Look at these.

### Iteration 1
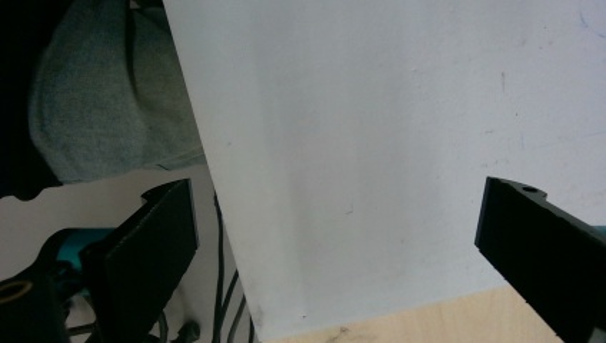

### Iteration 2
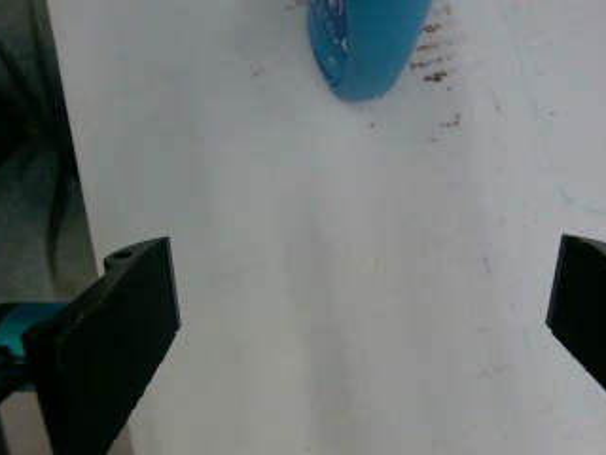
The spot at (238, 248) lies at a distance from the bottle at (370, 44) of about 138mm.
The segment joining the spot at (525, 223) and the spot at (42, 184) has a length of 392mm.
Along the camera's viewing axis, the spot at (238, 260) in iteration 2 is 253mm out.
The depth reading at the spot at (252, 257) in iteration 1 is 249mm.
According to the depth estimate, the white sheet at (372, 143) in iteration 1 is 240mm from the camera.
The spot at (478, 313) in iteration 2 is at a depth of 255mm.
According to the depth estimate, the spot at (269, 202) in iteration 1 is 242mm from the camera.
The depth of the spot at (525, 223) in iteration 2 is 263mm.
